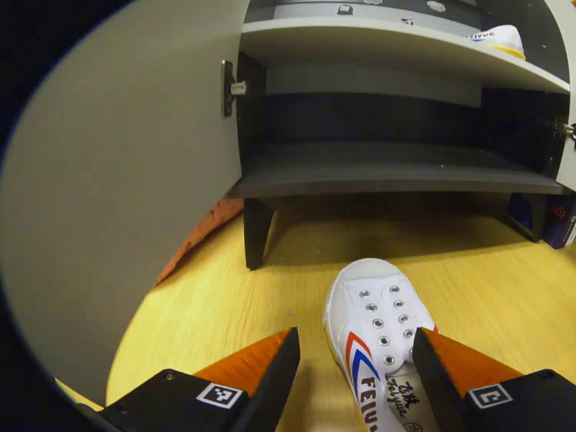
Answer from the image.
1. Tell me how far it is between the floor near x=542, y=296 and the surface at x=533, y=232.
15.0 centimetres.
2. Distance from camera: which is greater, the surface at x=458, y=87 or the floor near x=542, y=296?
The surface at x=458, y=87.
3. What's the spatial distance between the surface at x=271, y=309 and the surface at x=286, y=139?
35.1 centimetres.
